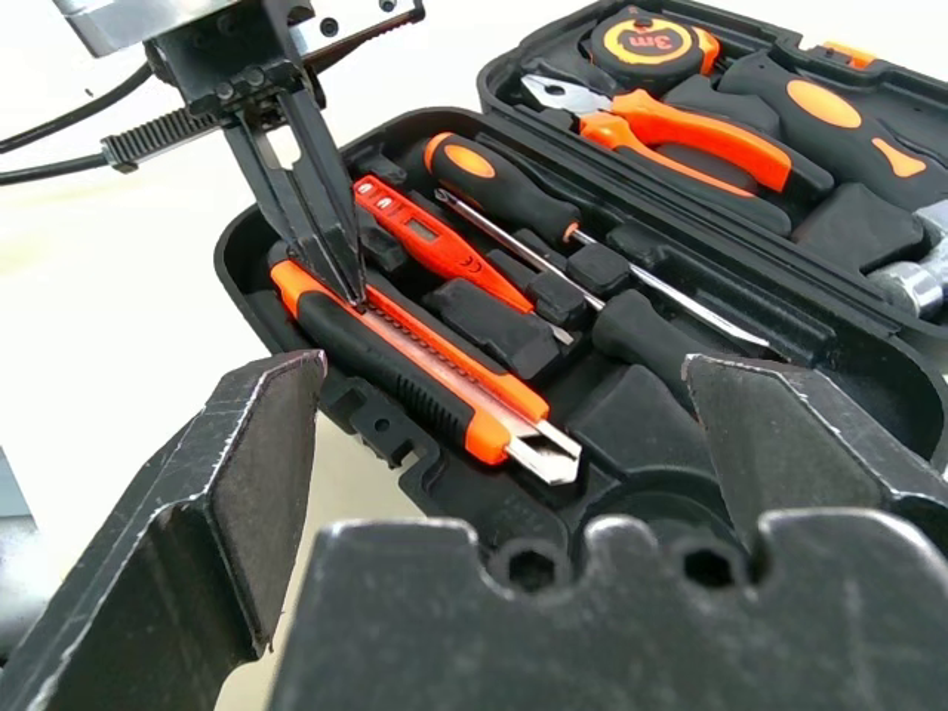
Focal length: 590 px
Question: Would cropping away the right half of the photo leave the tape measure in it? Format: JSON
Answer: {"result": "no"}

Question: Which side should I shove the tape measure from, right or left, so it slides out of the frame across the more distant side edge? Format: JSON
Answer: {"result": "right"}

